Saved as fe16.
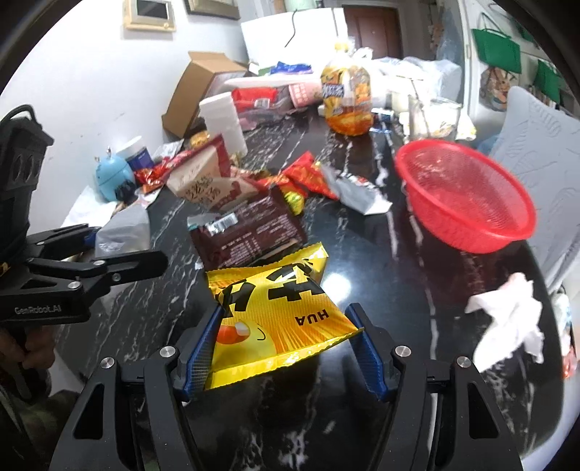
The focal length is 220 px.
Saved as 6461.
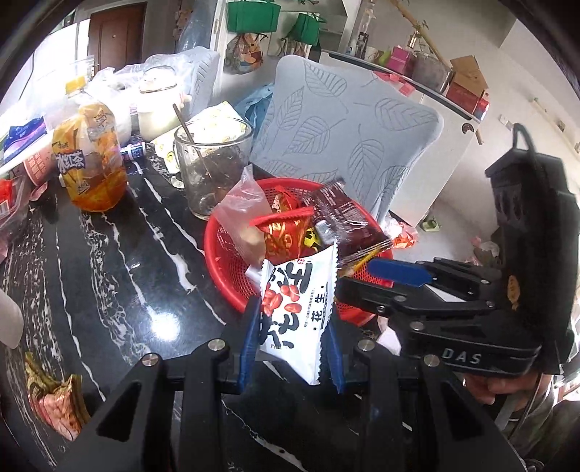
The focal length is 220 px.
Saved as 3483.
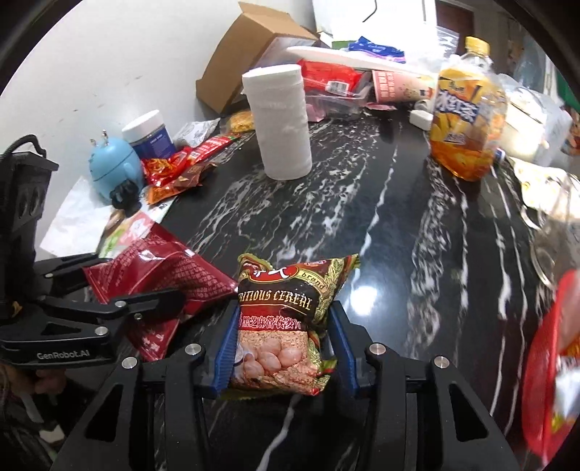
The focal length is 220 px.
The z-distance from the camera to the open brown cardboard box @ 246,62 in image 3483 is 301 mm.
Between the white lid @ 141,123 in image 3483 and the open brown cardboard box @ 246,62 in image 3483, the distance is 217 mm.
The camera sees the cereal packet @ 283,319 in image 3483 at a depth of 103 mm.
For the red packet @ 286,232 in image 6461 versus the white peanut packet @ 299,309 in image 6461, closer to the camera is the white peanut packet.
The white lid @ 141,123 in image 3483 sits 262 mm from the camera.
